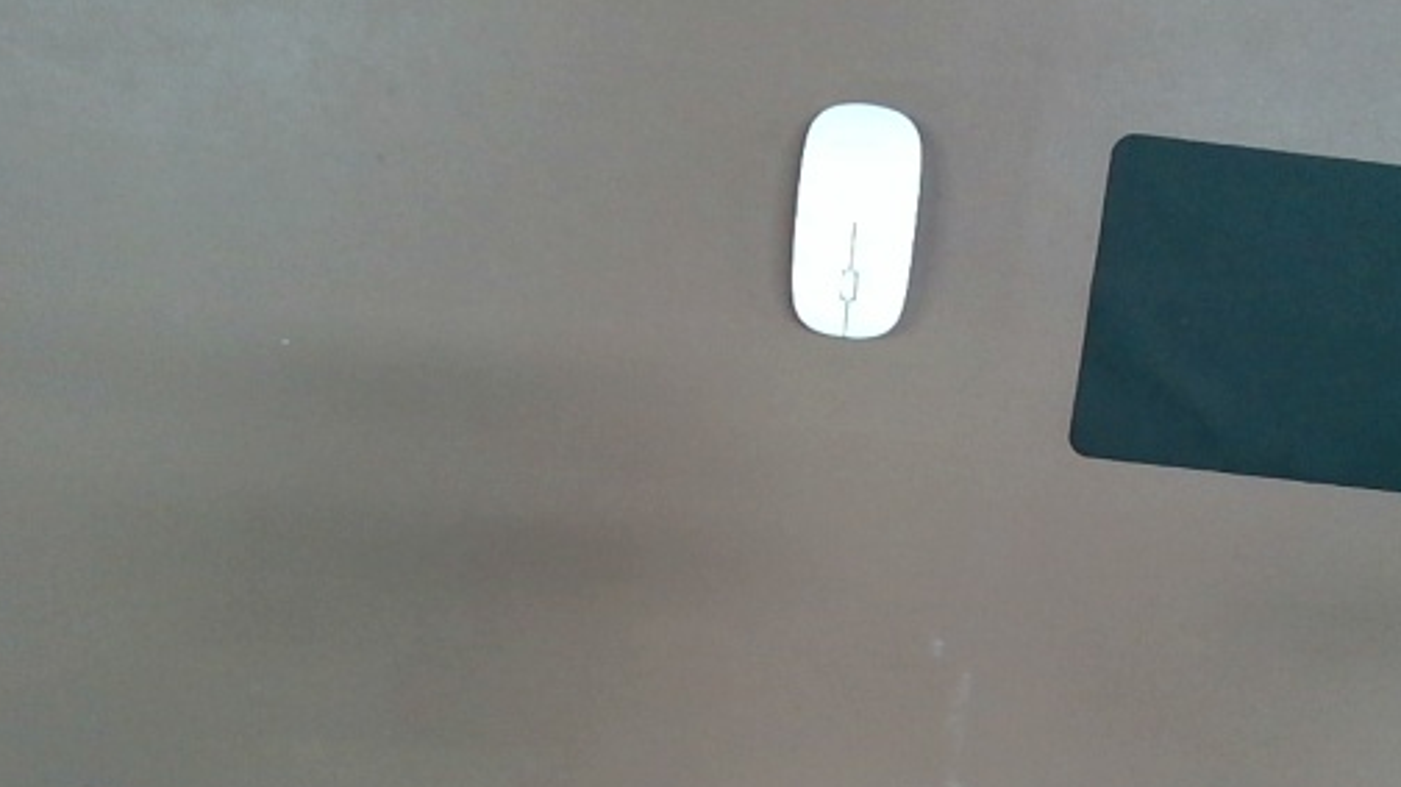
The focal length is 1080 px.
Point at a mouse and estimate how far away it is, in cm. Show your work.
Position in the image: (860, 151)
Edge pixels: (844, 338), (867, 103)
Apparent span = √((867 - 844)² + (338 - 103)²) = 236 px
True span ≈ 11.4 cm
Depth = focal length · true span / apparent span = 1080 · 11.4 / 236 = 52.2 cm
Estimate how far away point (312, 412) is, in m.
0.565
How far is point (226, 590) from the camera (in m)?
0.587
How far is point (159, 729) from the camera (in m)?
0.605
